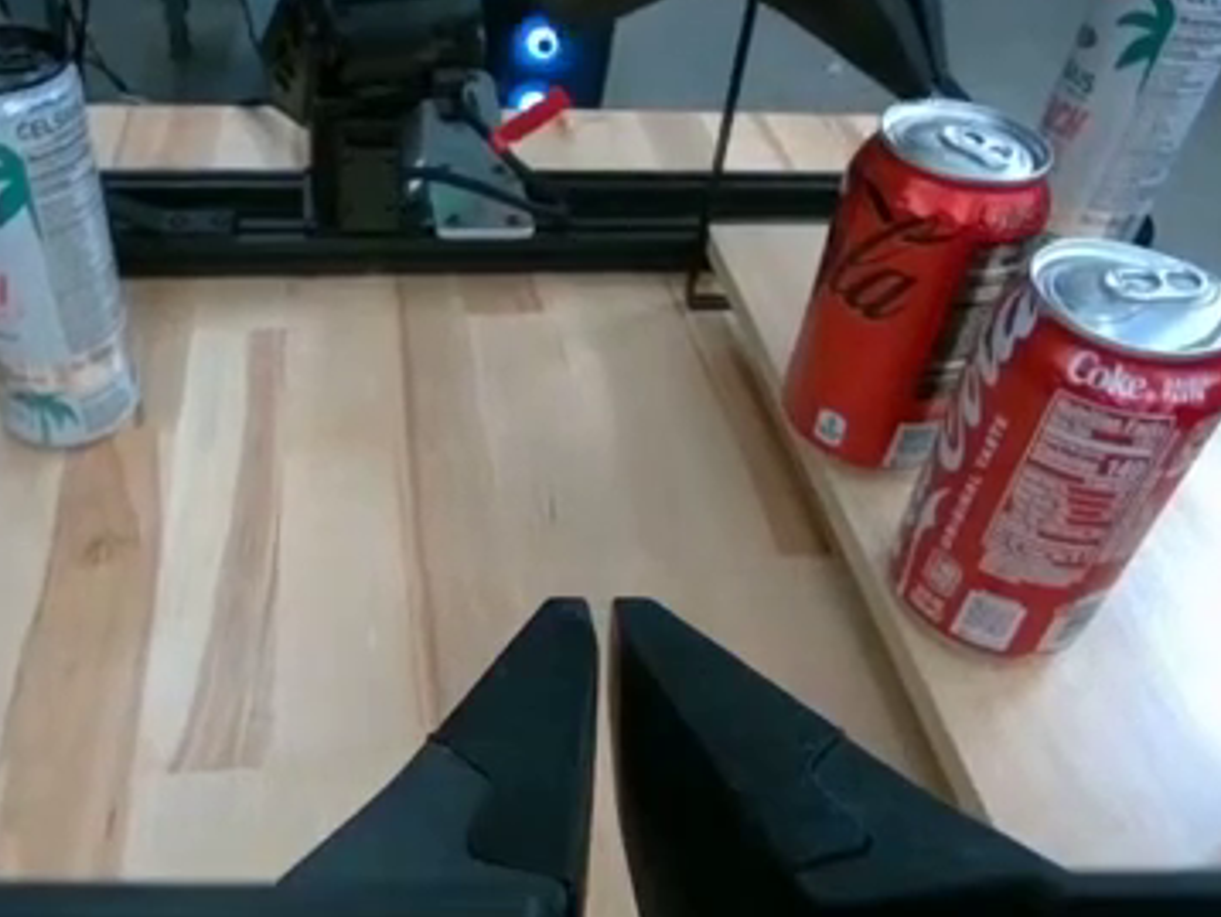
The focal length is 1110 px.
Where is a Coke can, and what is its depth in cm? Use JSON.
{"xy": [943, 185], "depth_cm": 34.2}
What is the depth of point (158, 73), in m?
2.379
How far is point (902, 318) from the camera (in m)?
0.370
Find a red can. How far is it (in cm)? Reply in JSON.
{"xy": [1093, 393], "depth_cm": 28.2}
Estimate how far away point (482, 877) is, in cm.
5.8
